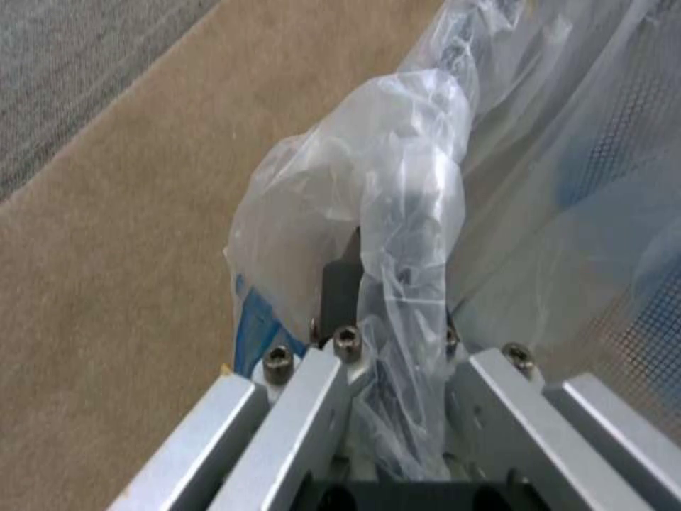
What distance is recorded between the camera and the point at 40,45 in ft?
1.532

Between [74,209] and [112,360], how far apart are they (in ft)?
0.493

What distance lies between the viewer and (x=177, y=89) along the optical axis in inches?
19.93

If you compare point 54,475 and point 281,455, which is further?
point 54,475

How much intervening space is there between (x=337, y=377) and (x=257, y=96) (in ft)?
1.718

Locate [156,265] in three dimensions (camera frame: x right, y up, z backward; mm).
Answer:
(-224, -6, -418)

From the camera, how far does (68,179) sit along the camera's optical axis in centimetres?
41.7

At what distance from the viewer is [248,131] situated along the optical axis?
1.710ft

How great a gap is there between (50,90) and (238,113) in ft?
0.786

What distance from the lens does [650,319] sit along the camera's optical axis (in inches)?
7.29

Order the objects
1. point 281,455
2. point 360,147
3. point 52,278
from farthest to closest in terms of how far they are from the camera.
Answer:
point 52,278 > point 360,147 > point 281,455

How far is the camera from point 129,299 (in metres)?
0.396

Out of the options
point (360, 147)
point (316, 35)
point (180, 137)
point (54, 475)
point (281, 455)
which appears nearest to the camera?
point (281, 455)

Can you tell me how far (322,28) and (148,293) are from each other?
470 millimetres

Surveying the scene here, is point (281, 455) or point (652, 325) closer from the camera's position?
point (281, 455)

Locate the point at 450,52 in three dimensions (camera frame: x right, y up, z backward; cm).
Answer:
(4.3, 6.0, -13.5)

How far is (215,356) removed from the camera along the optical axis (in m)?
0.406

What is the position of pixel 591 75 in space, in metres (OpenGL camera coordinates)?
(0.124, 0.068, -0.170)

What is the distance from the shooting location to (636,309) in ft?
0.623

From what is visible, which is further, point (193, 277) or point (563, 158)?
point (193, 277)

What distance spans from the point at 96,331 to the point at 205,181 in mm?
188

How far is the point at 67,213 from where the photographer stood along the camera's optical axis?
40.4 centimetres

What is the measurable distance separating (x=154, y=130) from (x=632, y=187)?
0.514m
